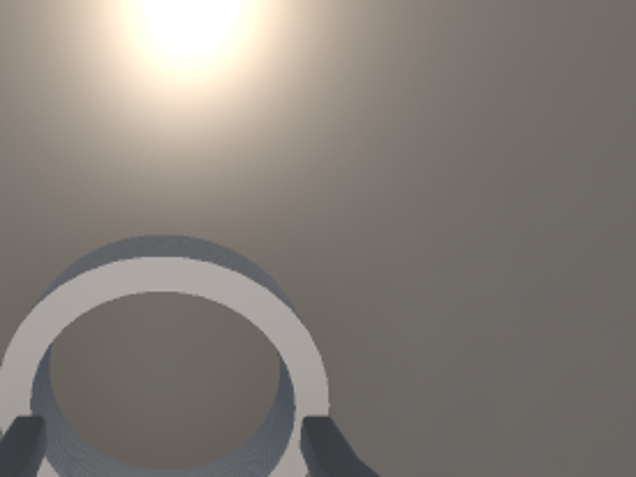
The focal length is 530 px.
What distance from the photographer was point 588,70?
17.3 cm

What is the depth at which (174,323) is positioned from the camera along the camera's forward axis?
0.159m

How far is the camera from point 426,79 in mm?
161

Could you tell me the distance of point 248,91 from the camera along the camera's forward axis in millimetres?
149

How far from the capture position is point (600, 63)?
0.567 ft

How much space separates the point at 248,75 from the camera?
0.148 m

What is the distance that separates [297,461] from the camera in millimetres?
154
